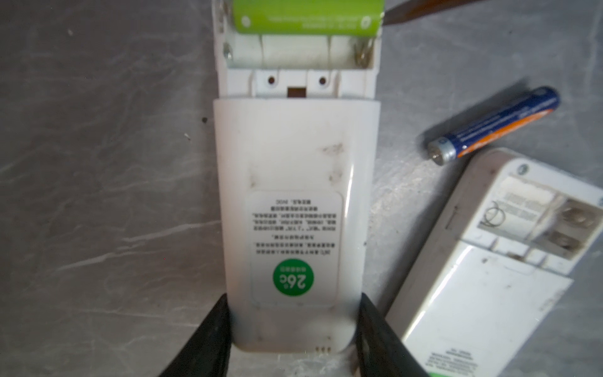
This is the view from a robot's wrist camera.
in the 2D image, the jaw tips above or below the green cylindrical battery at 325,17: below
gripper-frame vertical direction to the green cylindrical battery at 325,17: up
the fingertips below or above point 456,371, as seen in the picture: above
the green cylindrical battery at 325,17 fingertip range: 10.3 cm
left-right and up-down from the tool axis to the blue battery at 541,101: 9.0 cm to the right, then 7.9 cm up
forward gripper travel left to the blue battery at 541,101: 1.8 cm
